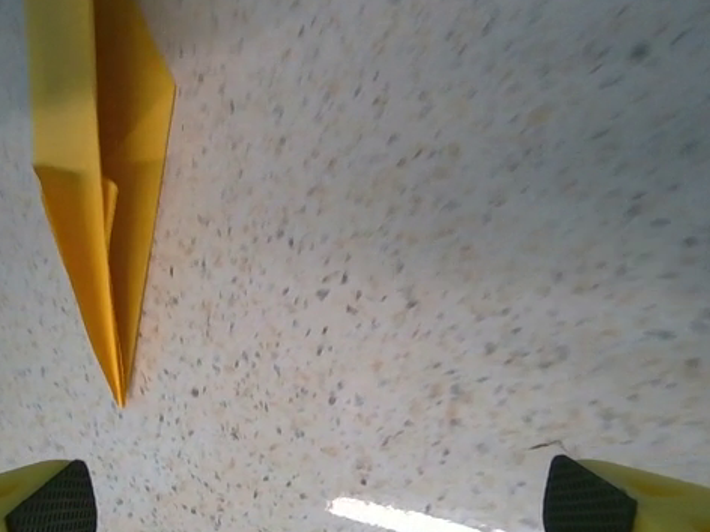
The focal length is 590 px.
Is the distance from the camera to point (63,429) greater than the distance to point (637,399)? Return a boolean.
true
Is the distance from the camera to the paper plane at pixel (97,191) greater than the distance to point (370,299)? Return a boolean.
true
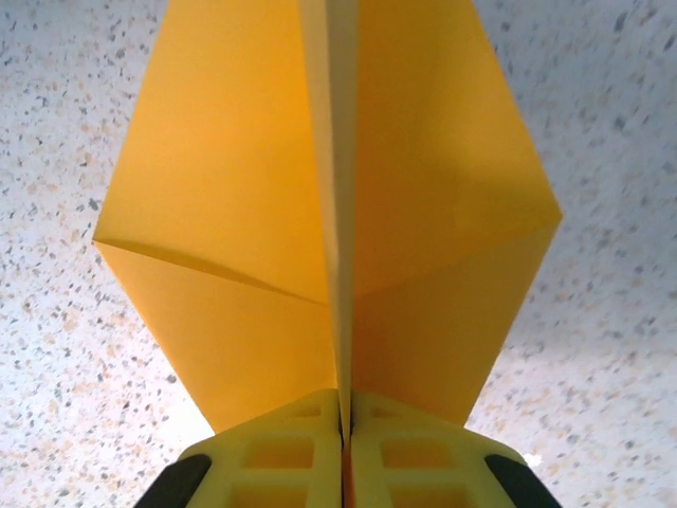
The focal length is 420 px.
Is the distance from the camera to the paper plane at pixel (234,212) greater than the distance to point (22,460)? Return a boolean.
false
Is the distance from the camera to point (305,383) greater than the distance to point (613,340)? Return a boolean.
false
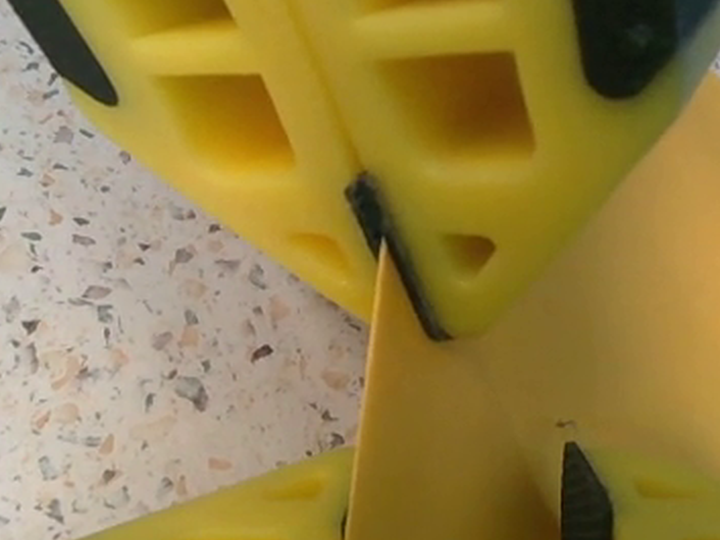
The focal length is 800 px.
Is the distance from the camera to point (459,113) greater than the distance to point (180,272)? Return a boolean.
false
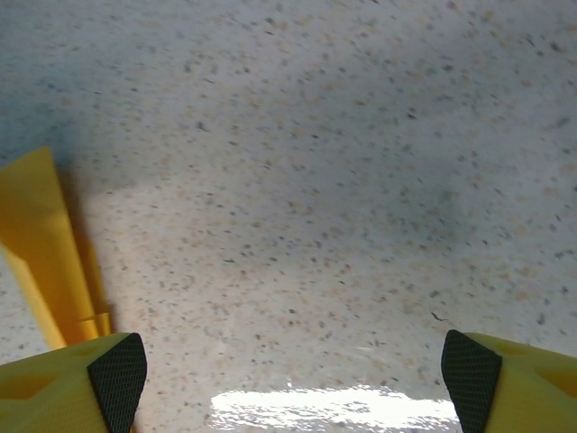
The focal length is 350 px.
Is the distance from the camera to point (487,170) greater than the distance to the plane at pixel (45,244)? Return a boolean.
false
